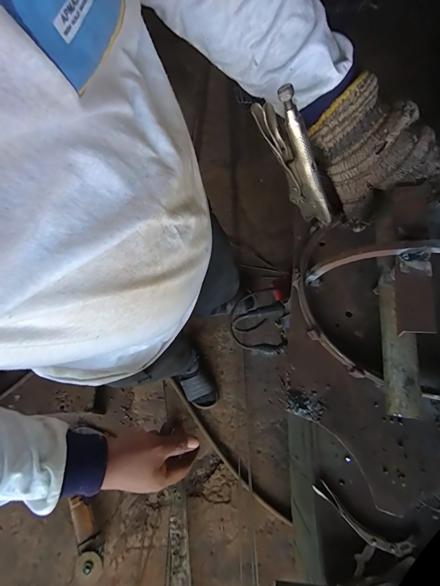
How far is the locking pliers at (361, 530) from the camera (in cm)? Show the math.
Opposite edges: (312, 486), (412, 551)
True size across the line of sight ≈ 21.8 cm
Size in the image = sqrt((412 - 312)^2 + (551 - 486)^2) = 119 px
Focal length ≈ 310 px
Distance from the camera = focal length * true size / size in the image = 310 * 21.8 / 119 = 56.8 cm
